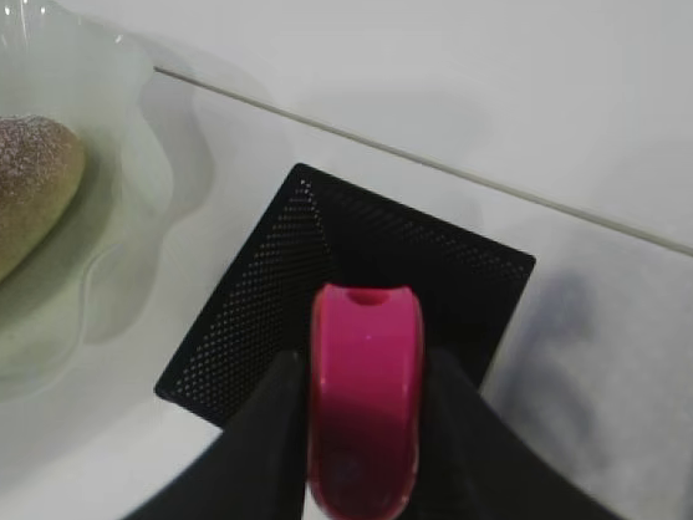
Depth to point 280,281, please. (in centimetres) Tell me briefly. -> Seen from the camera, point 280,281 lies at a depth of 19.3 cm.
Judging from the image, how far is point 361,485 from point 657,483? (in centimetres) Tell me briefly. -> In the real scene, point 361,485 and point 657,483 are separated by 16.7 cm, point to point.
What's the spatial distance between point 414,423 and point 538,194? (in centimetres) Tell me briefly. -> Measured in 3D, the distance from point 414,423 to point 538,194 is 19.4 cm.
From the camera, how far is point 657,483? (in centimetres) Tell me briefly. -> The range from the camera to point 657,483 is 22.5 cm.
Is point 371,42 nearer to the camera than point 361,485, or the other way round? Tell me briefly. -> In the comparison between point 361,485 and point 371,42, the closer to the camera is point 361,485.
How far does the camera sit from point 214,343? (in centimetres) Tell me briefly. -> The range from the camera to point 214,343 is 16.8 cm.
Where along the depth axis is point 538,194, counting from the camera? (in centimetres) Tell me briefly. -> From the viewpoint of this photo, point 538,194 is 27.8 cm away.
